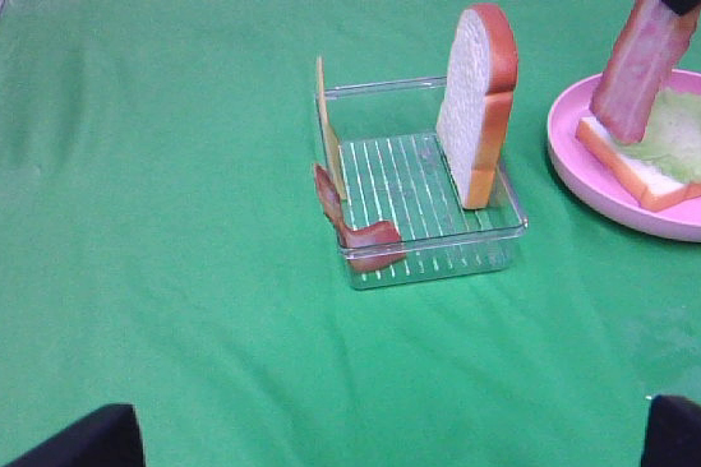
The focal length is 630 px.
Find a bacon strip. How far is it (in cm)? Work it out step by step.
Location: (655, 37)
Opposite edges: (612, 47), (668, 74)
Span in the image = √((668 − 612)² + (74 − 47)²) = 62 px
Physical span ≈ 4.6 cm
Distance from the camera = focal length × physical span / span in the image = 630 × 4.6 / 62 = 46.7 cm
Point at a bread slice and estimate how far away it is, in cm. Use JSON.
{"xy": [482, 69], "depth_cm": 44.4}
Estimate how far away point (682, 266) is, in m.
0.479
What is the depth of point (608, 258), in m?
0.484
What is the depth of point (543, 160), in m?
0.559
